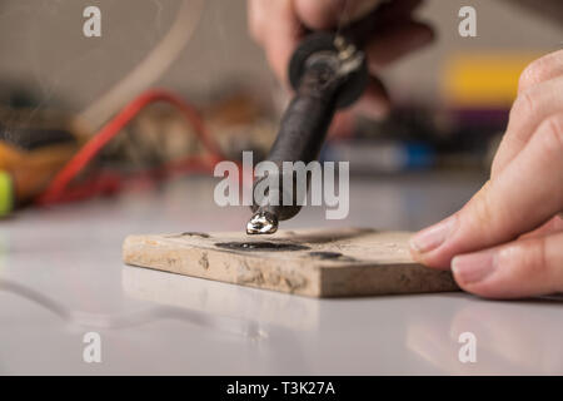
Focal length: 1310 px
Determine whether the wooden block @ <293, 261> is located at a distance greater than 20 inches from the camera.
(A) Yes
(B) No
B
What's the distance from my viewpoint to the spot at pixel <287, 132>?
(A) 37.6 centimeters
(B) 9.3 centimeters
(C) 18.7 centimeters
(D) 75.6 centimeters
A
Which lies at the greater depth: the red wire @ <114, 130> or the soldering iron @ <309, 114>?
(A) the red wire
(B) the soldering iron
A
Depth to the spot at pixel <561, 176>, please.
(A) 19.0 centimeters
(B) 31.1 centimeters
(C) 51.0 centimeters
B
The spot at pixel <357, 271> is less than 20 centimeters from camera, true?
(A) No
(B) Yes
A
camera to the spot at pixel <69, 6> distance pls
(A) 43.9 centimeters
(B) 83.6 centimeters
A
